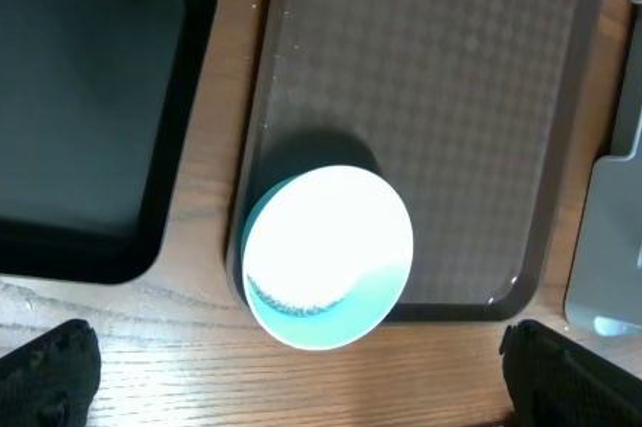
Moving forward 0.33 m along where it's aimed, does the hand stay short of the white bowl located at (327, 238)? no
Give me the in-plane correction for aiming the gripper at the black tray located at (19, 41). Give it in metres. 0.151 m to the left and 0.027 m up should do it.
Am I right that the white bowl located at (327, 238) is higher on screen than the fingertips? Yes.
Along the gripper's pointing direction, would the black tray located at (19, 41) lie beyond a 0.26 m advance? no
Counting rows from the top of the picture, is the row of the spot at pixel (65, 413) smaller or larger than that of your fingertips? The row number is larger for the spot at pixel (65, 413).
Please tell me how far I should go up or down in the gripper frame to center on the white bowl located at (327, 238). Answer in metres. In the gripper's frame, the vertical correction needed to align with the white bowl located at (327, 238) is 0.113 m down.
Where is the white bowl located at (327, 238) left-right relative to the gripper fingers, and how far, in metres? Looks like 0.020 m to the right.
